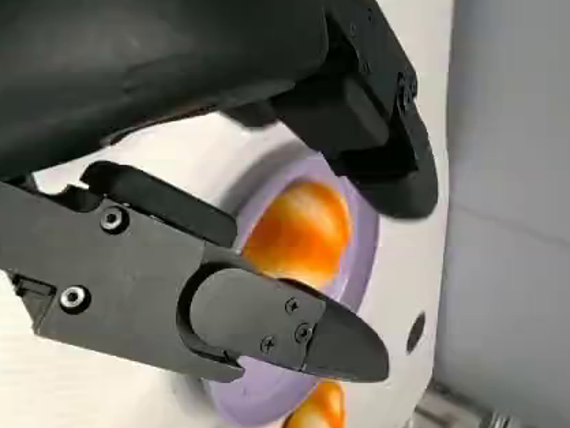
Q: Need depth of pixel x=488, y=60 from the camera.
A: 511 mm.
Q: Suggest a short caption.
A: A black robot gripper reaches over a purple dish holding an orange and white object.
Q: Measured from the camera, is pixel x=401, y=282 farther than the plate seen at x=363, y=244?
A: Yes.
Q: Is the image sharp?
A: No, it is somewhat soft and blurry, especially away from the nearest gripper finger.
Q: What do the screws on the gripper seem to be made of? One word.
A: Metal
